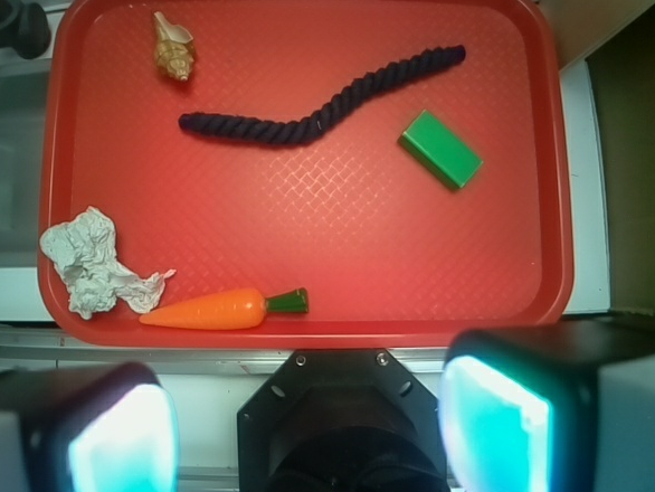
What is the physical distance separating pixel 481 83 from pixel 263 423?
0.316 metres

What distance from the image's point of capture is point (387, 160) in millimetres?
292

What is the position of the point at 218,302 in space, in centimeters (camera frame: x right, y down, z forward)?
(-7.8, 4.0, 26.0)

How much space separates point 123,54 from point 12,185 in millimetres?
141

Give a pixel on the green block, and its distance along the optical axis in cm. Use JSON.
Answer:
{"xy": [442, 149], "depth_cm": 28.2}

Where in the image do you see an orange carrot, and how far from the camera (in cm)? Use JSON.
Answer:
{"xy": [211, 311], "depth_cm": 25.9}

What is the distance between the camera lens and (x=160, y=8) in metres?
0.290

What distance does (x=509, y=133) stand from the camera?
0.987 ft

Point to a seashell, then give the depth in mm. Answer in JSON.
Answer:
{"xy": [176, 47], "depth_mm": 258}

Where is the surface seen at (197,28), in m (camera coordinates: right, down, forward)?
(-0.105, -0.177, 0.290)

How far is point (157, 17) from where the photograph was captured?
0.279m

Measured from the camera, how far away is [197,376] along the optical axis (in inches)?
10.73

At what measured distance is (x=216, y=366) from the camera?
0.274 meters

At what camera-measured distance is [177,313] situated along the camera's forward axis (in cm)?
26.2

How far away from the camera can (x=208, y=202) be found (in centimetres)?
28.0

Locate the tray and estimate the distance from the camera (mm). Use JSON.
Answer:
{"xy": [309, 227], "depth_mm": 284}

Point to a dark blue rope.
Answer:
(320, 112)

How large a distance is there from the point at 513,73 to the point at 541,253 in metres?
0.151

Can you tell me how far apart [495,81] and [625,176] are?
13.0 cm
